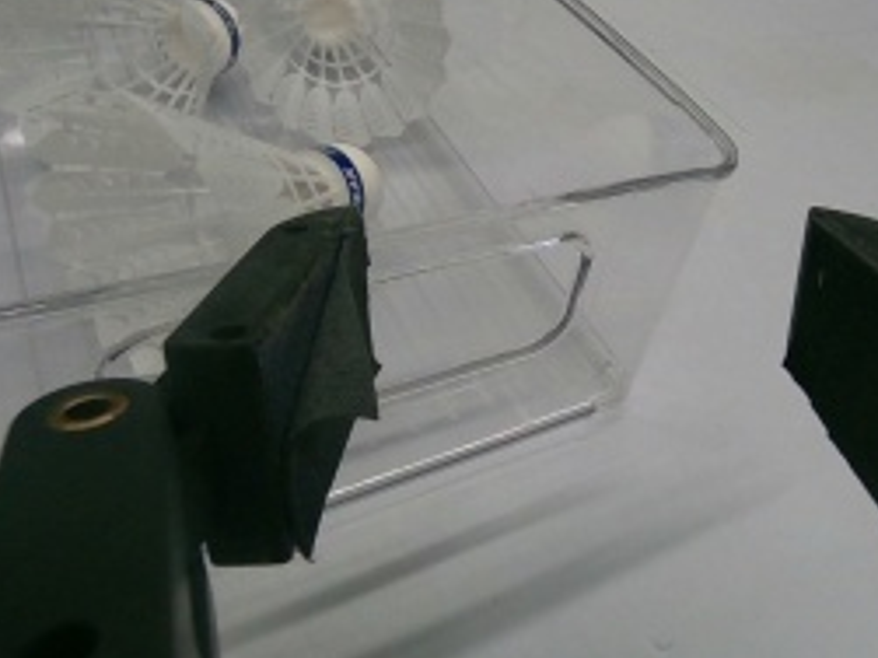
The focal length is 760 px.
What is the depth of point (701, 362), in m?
0.221
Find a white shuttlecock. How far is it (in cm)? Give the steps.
Pixel: (341, 12)
Edge pixels: (247, 32), (446, 50)
Size in pixels = √((446 − 247)² + (50 − 32)²) = 200 px
True size ≈ 6.9 cm
Distance = focal length × true size / size in pixels = 760 × 6.9 / 200 = 26.2 cm
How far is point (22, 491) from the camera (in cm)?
6.2
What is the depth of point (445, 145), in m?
0.271
